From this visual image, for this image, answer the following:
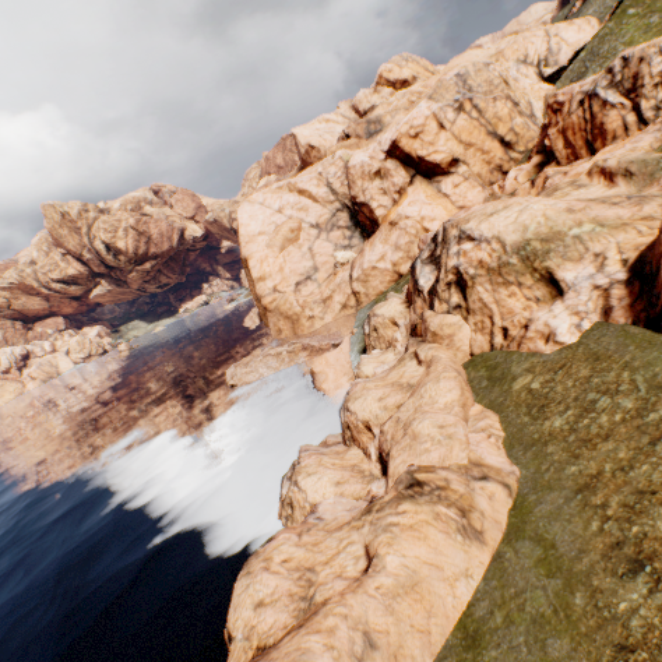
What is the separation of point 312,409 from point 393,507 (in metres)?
21.2

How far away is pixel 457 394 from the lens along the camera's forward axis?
65.7 feet

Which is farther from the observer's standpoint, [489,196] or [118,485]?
[489,196]

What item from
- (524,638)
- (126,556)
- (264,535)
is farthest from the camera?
(126,556)

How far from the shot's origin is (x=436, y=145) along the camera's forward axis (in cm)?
5741

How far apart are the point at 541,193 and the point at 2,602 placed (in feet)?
149

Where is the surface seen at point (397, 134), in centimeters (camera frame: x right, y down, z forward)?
(887, -2594, 5790)

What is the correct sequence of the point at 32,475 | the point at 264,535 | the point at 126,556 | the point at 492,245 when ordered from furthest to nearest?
the point at 32,475, the point at 126,556, the point at 492,245, the point at 264,535

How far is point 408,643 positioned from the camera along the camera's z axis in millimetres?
10828

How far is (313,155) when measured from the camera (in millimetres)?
74752

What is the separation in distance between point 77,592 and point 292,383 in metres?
21.7

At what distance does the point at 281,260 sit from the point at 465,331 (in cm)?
4421

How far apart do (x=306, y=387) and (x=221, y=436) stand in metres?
8.06

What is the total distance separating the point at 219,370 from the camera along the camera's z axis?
59072 mm

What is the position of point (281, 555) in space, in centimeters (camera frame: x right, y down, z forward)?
(-155, 722, 1473)

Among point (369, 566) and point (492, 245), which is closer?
point (369, 566)

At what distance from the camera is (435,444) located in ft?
57.7

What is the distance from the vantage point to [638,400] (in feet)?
48.6

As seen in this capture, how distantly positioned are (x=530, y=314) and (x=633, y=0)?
69.1 metres

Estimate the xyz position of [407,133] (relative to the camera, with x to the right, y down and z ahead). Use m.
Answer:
(10.15, -26.10, 57.79)

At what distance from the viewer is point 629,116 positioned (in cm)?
3769

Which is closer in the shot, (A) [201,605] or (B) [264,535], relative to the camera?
(A) [201,605]

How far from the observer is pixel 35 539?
34.5 meters
